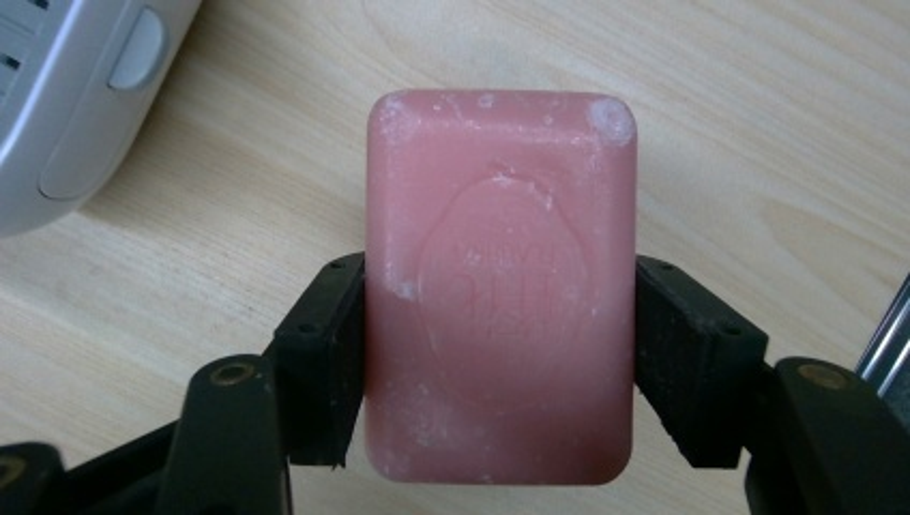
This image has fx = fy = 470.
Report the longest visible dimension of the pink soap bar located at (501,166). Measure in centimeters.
6.9 centimeters.
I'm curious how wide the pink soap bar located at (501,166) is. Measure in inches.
1.9 inches.
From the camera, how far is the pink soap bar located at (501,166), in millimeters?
79 millimeters.
